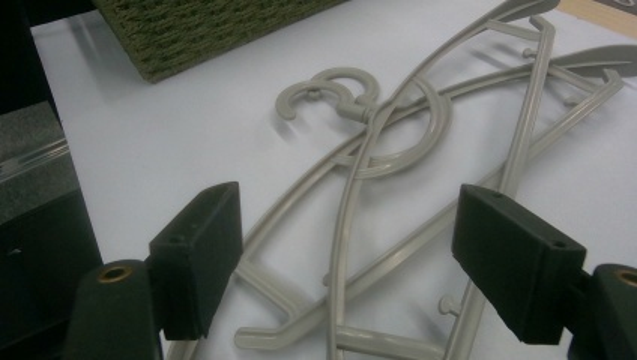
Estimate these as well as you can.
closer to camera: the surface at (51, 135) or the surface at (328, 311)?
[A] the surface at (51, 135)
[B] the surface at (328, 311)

B

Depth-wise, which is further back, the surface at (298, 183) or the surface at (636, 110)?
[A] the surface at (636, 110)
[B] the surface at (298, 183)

A

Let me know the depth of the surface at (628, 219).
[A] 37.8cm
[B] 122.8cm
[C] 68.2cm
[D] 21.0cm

D

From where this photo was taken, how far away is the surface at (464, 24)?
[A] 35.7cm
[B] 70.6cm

A

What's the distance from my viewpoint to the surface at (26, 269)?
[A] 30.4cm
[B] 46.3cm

A

